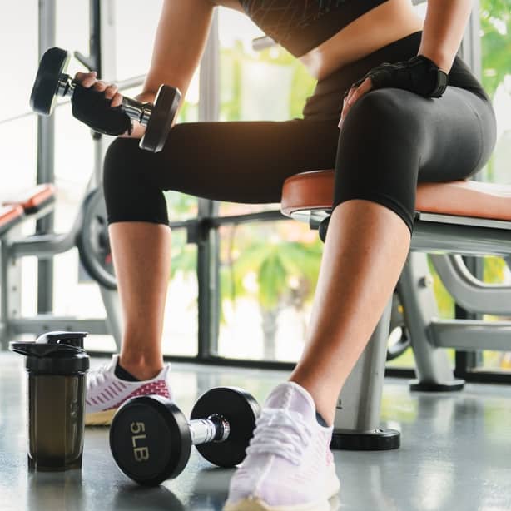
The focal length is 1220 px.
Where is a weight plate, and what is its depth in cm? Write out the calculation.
Pixel: (96, 241)
Edges: (91, 191), (101, 285)
Apparent size = sqrt((101 - 91)^2 + (285 - 191)^2) = 95 px
Real size ≈ 26.3 cm
Depth = focal length * real size / apparent size = 1220 * 26.3 / 95 = 337.7 cm
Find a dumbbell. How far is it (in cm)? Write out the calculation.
Pixel: (131, 107)
Edges: (37, 76), (171, 122)
Apparent size = sqrt((171 - 37)^2 + (122 - 76)^2) = 142 px
Real size ≈ 19.2 cm
Depth = focal length * real size / apparent size = 1220 * 19.2 / 142 = 165.0 cm
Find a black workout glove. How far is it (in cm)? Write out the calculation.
Pixel: (409, 76)
Edges: (358, 79), (447, 78)
Apparent size = sqrt((447 - 358)^2 + (79 - 78)^2) = 89 px
Real size ≈ 11.2 cm
Depth = focal length * real size / apparent size = 1220 * 11.2 / 89 = 153.5 cm
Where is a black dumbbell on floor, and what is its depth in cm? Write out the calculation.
Pixel: (172, 435)
Edges: (111, 448), (259, 414)
Apparent size = sqrt((259 - 111)^2 + (448 - 414)^2) = 152 px
Real size ≈ 18.9 cm
Depth = focal length * real size / apparent size = 1220 * 18.9 / 152 = 151.7 cm
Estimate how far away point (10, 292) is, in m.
4.028
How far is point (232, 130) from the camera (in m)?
1.843
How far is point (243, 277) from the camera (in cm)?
405.9
